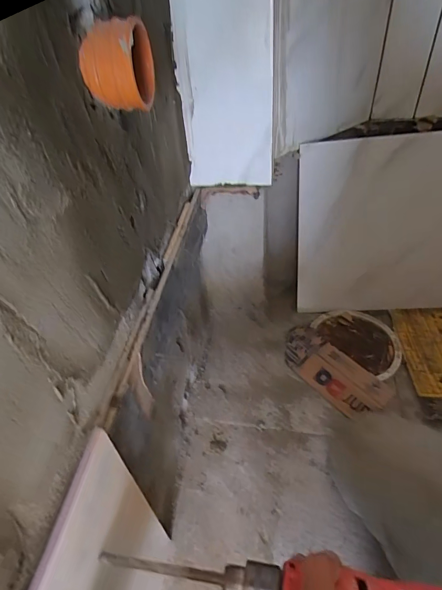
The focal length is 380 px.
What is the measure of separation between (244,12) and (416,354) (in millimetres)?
738

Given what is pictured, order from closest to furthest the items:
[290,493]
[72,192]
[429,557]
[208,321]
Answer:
[72,192], [429,557], [290,493], [208,321]

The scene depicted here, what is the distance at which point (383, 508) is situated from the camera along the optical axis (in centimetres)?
48.4

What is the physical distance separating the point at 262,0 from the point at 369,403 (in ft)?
2.36

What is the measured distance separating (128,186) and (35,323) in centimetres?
20.1

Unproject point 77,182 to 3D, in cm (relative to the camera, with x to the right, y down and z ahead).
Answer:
(-11.6, -9.1, 30.5)

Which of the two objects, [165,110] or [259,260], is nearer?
[165,110]

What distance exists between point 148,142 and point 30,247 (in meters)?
0.26

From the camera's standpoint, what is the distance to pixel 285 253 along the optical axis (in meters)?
0.88

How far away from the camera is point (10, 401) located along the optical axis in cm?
24.1

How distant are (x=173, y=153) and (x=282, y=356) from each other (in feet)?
1.61

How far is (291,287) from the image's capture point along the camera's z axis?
93.8cm

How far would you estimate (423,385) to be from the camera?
29.72 inches

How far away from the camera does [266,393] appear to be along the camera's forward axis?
775 millimetres

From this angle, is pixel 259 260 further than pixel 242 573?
Yes

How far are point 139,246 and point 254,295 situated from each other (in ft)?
1.45

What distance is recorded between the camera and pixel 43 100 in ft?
0.84

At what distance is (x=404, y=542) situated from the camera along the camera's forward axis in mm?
448

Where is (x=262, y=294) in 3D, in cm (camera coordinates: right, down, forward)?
(9.4, -0.2, 84.6)

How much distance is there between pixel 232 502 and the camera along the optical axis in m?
0.63

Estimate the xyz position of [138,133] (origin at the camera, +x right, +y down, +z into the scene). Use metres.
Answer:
(-0.092, -0.179, 0.418)

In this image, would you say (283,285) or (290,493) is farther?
(283,285)

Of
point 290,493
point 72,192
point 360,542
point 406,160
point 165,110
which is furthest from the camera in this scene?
point 406,160
